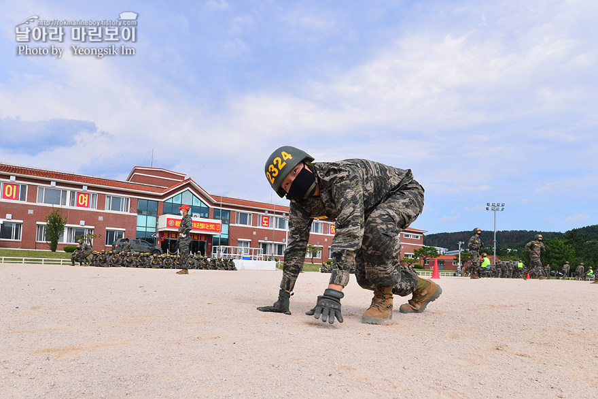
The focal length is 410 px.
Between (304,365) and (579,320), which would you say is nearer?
(304,365)

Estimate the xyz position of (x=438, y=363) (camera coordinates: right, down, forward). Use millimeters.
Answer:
(797, 937, 2318)

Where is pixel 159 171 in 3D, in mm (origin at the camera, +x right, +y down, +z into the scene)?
(-15042, -3038, 43750)

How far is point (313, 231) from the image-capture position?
48344 mm

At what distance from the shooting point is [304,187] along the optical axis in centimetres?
376

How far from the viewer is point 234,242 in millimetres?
42188

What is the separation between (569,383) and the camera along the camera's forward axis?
2.08 metres

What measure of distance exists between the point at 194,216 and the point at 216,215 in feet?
12.2

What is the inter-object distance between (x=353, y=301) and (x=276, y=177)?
2.85m

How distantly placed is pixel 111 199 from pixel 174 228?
586cm

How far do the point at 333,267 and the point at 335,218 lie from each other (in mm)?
912

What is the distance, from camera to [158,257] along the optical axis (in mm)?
19938

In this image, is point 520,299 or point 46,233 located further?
point 46,233

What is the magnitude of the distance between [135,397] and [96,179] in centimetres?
3815

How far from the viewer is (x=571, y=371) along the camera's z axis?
2307 mm

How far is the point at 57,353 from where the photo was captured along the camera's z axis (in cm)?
222

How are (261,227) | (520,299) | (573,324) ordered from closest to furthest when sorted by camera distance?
(573,324) < (520,299) < (261,227)

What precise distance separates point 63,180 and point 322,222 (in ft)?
91.8

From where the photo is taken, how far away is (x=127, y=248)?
27.4m

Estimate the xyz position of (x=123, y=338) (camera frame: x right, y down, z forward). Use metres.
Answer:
(-1.13, 0.89, 2.62)

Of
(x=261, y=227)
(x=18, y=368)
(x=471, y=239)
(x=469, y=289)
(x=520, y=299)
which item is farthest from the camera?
(x=261, y=227)

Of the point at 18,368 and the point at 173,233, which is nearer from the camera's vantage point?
the point at 18,368

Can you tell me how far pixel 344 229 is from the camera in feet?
11.2
